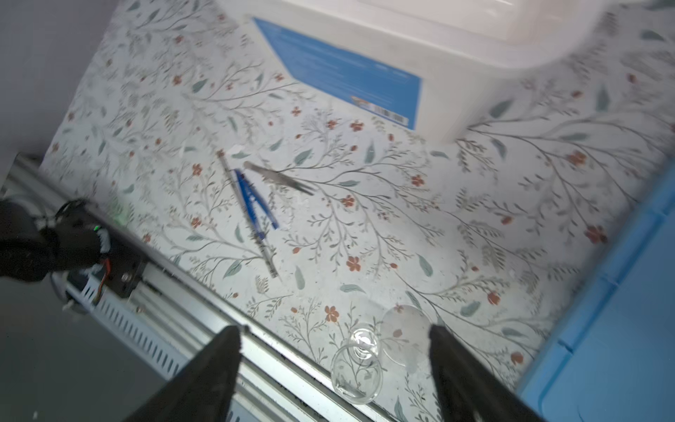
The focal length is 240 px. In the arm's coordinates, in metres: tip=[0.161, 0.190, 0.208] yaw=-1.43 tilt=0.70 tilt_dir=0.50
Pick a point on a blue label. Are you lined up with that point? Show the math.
Blue label: at (380, 88)
Going straight down, the gripper lands at: (379, 281)
Gap right in the picture ~ 0.016 m
Gap up in the picture ~ 0.178 m
Picture right, in the arm's axes = (cos(yaw), sin(yaw)) = (cos(-1.43), sin(-1.43)) = (0.140, -0.990)
Picture up, in the arm's axes = (-sin(yaw), cos(yaw)) = (0.990, 0.140)
Move = gap right * picture right + gap up * picture up = 0.016 * (0.140, -0.990) + 0.178 * (0.990, 0.140) = (0.178, 0.009) m
Target = tip + move = (0.161, 0.190) + (0.178, 0.009) = (0.339, 0.199) m
Distance to move = sqrt(0.178**2 + 0.009**2) = 0.178 m
Lined up (within 0.02 m)? 0.178 >= 0.02, so no
